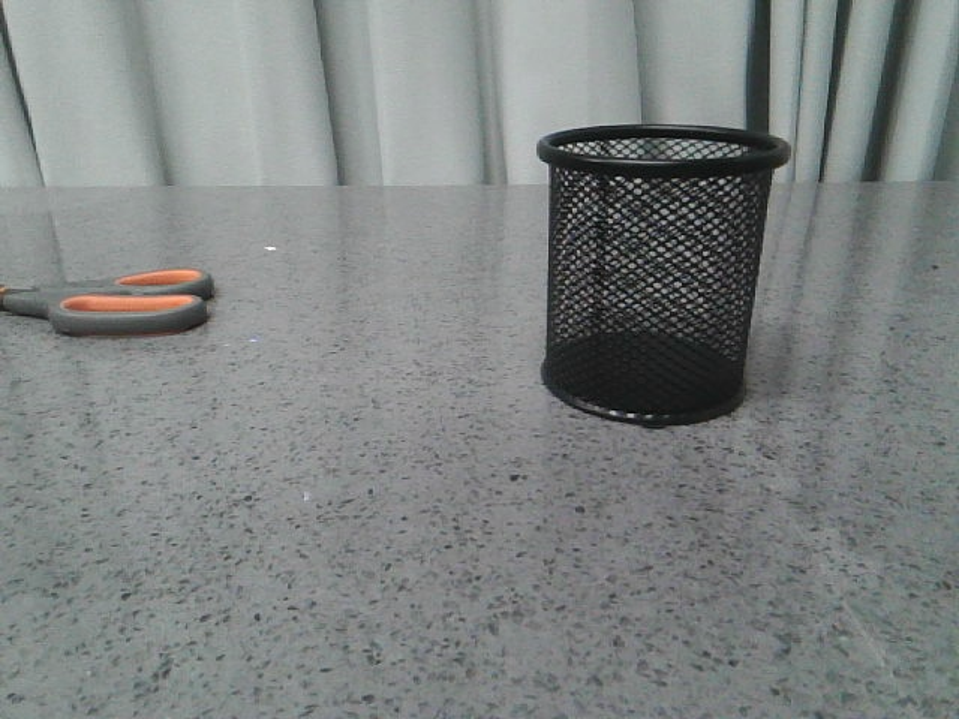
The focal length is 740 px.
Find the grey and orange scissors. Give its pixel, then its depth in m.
(135, 303), 0.371 m
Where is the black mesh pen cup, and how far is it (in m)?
(655, 264), 0.249 m
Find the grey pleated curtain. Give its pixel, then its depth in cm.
(93, 92), 63.7 cm
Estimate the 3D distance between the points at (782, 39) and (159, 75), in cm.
55.9
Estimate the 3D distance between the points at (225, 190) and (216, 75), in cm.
10.4
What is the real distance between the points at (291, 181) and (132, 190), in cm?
14.5
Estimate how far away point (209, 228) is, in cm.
72.7
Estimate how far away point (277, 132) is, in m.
0.65
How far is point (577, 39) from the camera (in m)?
0.62
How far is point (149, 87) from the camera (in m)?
0.66
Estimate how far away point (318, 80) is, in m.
0.64
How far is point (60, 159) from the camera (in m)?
0.66
